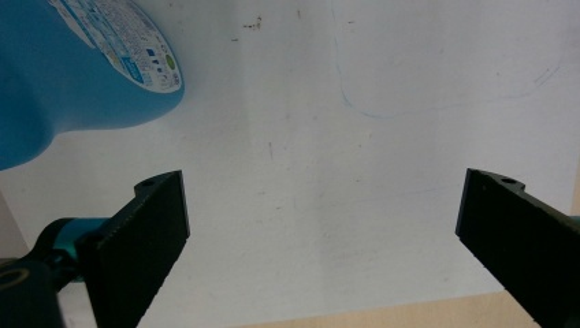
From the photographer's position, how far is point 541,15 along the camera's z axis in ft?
0.740

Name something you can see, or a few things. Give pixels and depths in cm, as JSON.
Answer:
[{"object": "bottle", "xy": [74, 75], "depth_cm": 11.6}]

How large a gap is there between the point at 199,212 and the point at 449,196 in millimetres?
226

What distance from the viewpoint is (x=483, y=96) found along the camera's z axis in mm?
242

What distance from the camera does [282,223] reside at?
272 millimetres

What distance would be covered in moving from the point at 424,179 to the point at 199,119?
0.659 ft

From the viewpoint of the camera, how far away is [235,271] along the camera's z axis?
0.286 meters

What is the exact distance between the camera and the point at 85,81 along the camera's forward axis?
0.123 metres

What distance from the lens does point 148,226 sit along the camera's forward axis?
0.250 ft

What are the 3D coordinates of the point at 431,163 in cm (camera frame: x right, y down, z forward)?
(12.4, 0.0, 25.8)

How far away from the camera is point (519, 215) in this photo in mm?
76

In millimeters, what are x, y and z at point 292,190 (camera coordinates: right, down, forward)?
(2, 24, 262)

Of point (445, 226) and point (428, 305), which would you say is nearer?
point (445, 226)

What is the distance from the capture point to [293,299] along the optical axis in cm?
29.8

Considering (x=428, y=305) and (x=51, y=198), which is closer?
(x=51, y=198)

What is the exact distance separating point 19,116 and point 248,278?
0.237 m

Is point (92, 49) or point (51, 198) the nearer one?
point (92, 49)

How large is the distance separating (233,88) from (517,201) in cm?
20.2
